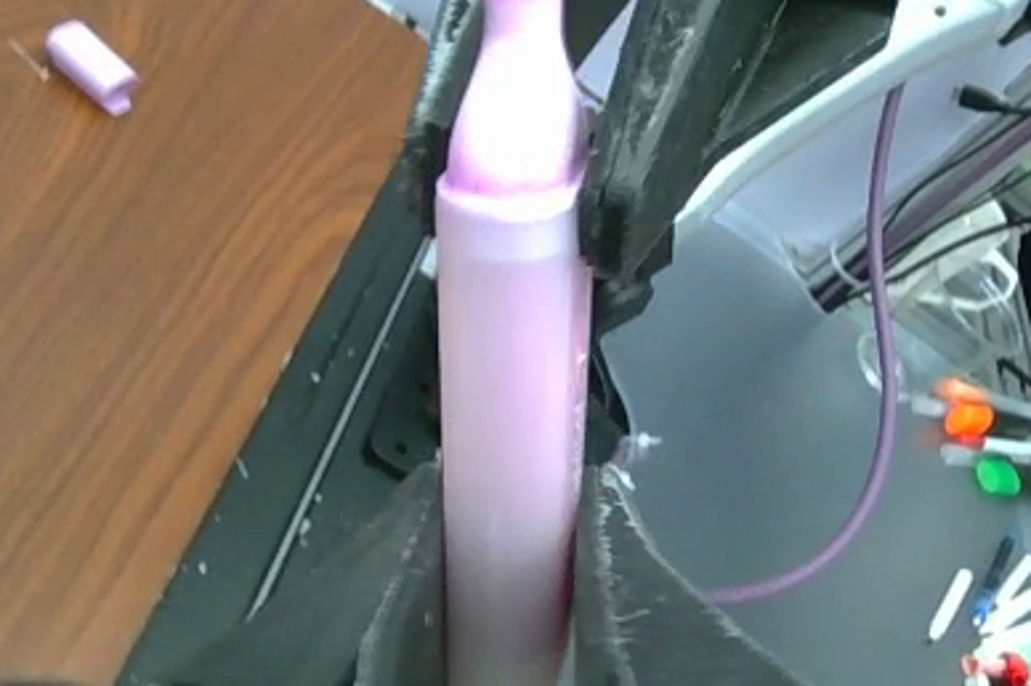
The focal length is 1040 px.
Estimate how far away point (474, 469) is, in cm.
11.3
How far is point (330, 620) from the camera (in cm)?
8.9
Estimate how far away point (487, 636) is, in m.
0.12
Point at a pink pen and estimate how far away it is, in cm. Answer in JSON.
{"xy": [511, 269], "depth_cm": 10.1}
